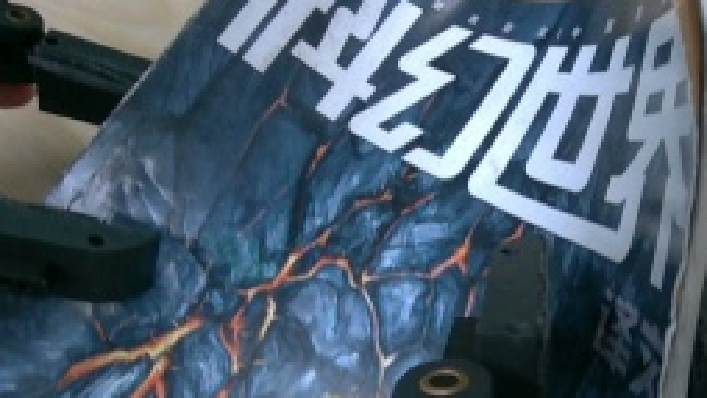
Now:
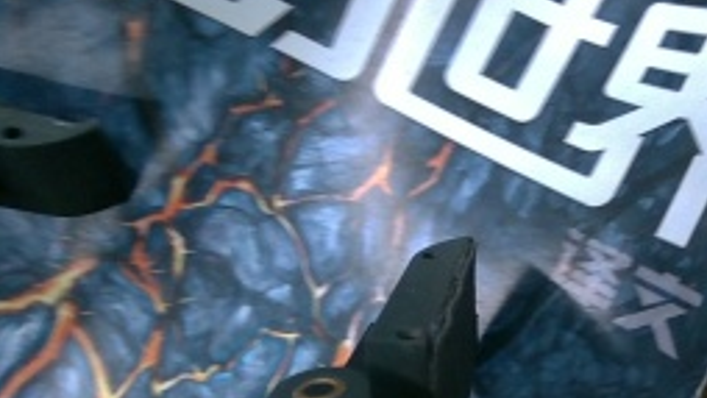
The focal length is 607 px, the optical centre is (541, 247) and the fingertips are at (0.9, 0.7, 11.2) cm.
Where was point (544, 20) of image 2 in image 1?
[595, 92]
